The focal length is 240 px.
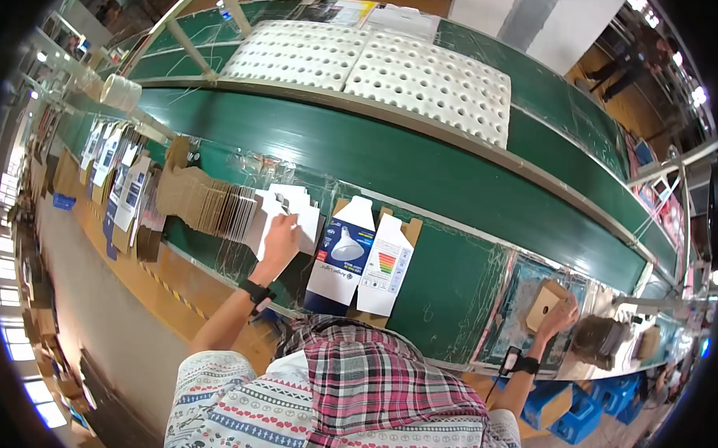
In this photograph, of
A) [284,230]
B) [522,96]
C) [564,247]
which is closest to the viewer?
[284,230]

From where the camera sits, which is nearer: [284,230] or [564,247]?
[284,230]

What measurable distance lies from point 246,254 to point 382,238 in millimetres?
399

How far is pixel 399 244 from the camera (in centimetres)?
63.2

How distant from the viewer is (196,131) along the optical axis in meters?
0.72

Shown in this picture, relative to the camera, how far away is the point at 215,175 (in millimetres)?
705

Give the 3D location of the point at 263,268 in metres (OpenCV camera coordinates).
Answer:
(-0.181, 0.086, 0.434)

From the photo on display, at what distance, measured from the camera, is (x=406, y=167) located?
65.9 cm

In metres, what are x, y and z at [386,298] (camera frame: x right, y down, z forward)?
(0.073, 0.195, 0.616)

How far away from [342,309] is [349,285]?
7.1cm

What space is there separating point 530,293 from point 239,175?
1001 mm

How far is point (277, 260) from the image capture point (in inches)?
17.77

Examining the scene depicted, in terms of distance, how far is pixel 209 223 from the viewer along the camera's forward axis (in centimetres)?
53.1

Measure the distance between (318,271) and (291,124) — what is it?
1.499 ft

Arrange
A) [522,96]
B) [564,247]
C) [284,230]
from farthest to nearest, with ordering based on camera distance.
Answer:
[522,96]
[564,247]
[284,230]

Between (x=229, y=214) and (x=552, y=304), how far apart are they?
0.94 m

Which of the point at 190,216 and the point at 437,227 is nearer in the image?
the point at 190,216

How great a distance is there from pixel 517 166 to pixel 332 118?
22.95 inches

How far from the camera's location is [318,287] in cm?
59.7

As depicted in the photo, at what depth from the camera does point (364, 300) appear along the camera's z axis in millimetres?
593

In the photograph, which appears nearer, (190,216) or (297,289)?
(190,216)

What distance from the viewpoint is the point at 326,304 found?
0.61m

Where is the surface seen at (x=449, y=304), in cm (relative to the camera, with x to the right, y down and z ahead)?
(25.3, 22.7, 62.5)
